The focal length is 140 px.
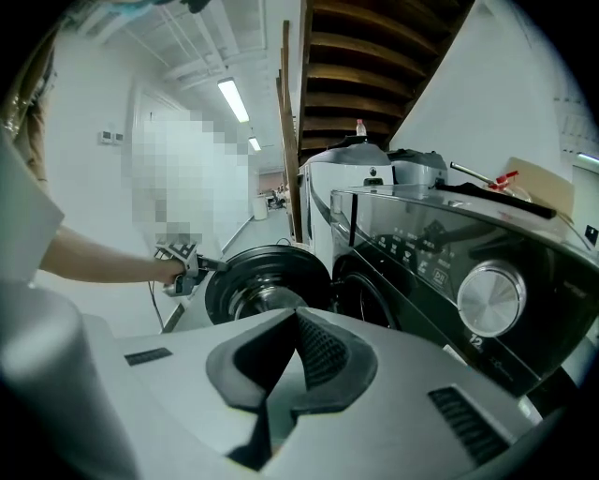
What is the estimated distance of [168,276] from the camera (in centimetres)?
26.1

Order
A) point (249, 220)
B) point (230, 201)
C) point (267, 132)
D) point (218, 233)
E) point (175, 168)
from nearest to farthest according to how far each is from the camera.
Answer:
point (175, 168), point (218, 233), point (230, 201), point (267, 132), point (249, 220)

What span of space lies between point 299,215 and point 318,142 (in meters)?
0.950

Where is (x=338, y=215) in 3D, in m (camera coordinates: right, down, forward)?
(0.127, -0.068, 0.414)

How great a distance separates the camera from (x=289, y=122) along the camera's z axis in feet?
4.734

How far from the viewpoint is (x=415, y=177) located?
2.826 ft

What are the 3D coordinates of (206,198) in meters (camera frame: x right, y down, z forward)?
(-1.326, -0.581, 1.853)

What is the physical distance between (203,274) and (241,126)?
380.3 centimetres

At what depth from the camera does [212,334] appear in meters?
0.061

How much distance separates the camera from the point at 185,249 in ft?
0.918

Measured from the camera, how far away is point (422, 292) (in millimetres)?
140

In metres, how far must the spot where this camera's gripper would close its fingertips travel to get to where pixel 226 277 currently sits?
0.365

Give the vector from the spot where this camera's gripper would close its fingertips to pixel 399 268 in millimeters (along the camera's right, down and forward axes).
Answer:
(163, -6, 78)

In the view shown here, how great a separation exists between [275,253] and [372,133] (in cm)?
195.4

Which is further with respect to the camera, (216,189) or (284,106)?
(216,189)

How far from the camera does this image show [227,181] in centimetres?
275.0

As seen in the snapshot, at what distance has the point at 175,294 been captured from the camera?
0.267 meters

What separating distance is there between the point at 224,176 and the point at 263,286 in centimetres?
288.4

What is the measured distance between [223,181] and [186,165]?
1.137 m

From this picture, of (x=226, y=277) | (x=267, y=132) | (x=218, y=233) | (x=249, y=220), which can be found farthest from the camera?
(x=249, y=220)

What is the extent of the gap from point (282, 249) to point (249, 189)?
4258mm

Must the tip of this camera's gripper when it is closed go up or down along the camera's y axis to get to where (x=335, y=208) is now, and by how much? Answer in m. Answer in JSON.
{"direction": "up", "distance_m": 0.145}

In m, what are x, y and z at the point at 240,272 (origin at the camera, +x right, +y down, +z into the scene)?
(-0.171, 0.106, 0.411)

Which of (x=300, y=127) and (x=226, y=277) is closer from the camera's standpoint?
(x=226, y=277)

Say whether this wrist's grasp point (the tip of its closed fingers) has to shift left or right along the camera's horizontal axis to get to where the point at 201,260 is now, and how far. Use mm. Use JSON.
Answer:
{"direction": "left", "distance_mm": 235}

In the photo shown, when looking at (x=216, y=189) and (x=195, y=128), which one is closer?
(x=195, y=128)

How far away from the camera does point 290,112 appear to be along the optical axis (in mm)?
1388
